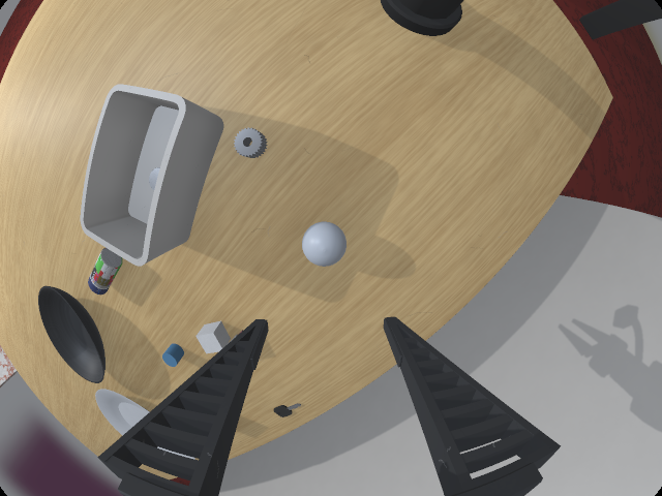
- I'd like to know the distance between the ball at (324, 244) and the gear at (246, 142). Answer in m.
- Roughly 0.117 meters in a straight line.
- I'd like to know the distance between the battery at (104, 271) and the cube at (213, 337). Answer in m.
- Roughly 0.161 meters in a straight line.
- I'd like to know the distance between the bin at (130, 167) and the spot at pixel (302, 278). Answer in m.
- Roughly 0.227 meters in a straight line.
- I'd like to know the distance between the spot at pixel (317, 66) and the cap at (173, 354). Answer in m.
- Roughly 0.367 meters in a straight line.
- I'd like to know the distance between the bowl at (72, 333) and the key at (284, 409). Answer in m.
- Roughly 0.418 meters in a straight line.
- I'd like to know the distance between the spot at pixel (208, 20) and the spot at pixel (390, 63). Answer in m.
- Roughly 0.207 meters in a straight line.
